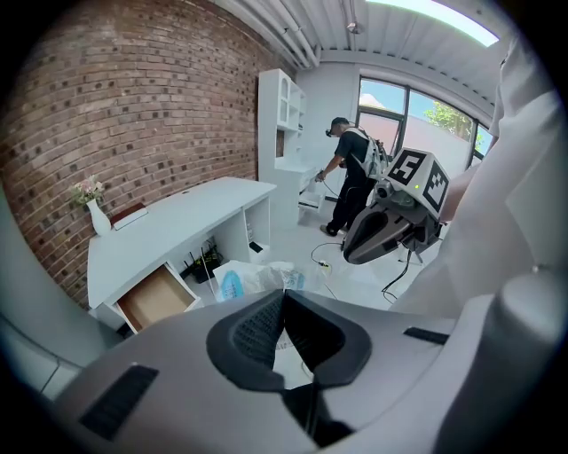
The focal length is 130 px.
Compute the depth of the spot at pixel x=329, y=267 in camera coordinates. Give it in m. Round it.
1.4 m
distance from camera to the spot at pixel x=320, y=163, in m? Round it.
2.8 m
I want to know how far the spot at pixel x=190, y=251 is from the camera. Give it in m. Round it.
1.2 m
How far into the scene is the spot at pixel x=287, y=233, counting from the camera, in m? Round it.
1.9 m
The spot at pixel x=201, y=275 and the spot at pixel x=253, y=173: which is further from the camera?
the spot at pixel x=253, y=173
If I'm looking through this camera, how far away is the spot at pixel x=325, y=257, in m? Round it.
1.5 m
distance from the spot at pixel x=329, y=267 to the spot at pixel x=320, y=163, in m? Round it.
2.3 m
